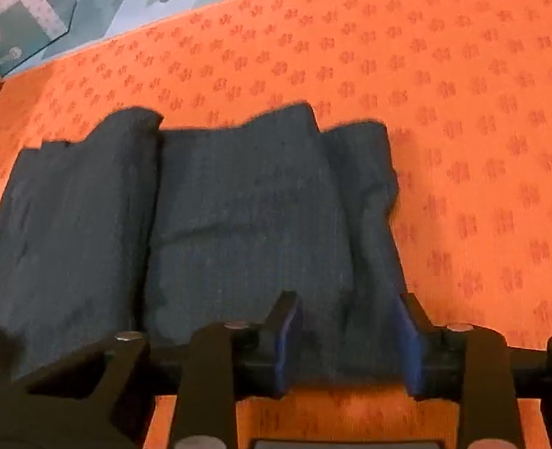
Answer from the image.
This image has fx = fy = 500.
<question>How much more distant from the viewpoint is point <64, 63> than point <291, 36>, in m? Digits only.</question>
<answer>0.11</answer>
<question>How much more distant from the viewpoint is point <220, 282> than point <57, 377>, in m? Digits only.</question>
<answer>0.12</answer>
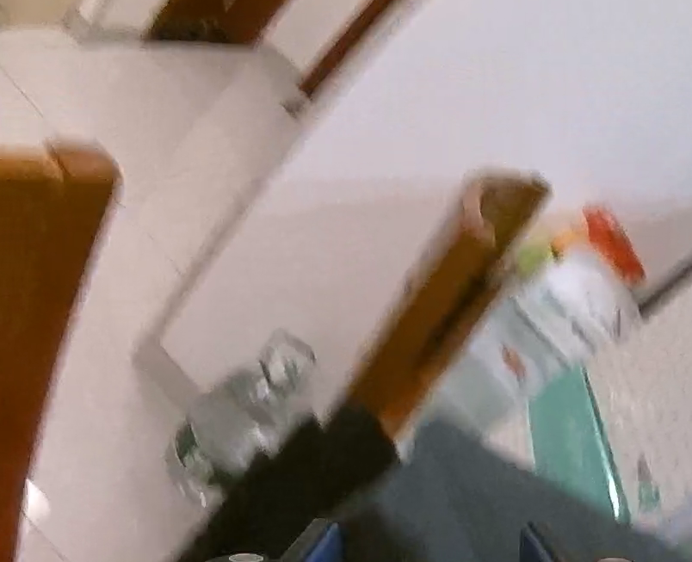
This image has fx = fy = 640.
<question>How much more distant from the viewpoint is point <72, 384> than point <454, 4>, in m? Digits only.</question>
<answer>0.36</answer>
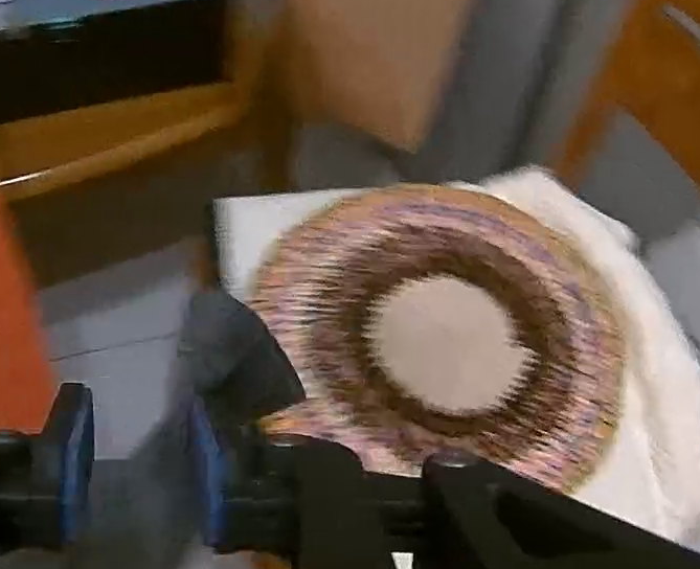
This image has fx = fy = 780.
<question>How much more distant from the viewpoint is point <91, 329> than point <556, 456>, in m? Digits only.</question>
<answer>0.49</answer>
